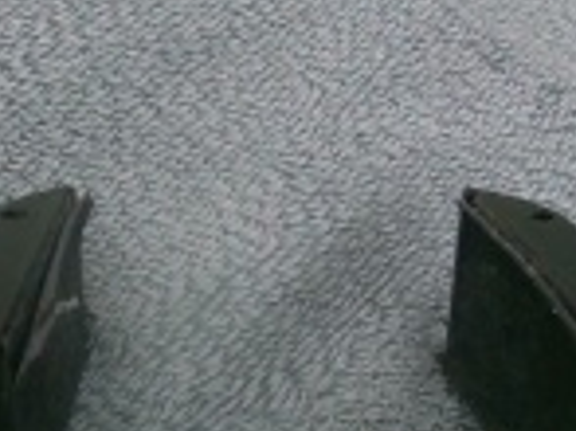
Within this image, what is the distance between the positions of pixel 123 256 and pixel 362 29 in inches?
2.69

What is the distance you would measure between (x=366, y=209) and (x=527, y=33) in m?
0.06

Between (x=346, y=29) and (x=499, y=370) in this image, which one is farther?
(x=346, y=29)

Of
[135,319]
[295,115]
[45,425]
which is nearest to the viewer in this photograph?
[45,425]

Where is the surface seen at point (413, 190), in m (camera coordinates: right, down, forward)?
(0.018, -0.004, 0.130)

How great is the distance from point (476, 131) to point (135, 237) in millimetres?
63

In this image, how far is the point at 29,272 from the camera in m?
0.08

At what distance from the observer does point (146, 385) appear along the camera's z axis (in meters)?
0.10

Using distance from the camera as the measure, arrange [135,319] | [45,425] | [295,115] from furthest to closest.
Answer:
[295,115] → [135,319] → [45,425]

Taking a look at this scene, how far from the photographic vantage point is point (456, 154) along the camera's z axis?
138 mm

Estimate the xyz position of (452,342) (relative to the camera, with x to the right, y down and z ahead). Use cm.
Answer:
(1.9, 1.5, 10.2)

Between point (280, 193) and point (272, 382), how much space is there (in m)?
0.03

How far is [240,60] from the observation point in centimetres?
13.8

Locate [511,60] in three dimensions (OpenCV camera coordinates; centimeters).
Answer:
(4.0, -2.8, 16.0)

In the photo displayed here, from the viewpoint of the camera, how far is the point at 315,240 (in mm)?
117

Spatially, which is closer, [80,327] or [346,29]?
[80,327]

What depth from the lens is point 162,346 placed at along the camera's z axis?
99mm

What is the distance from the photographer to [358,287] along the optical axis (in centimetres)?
11.4

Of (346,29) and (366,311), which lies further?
(346,29)

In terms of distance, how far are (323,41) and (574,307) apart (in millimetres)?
80

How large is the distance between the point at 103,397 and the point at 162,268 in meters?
0.02

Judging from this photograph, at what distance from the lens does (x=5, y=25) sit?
126mm

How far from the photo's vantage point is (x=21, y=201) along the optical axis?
3.64 inches
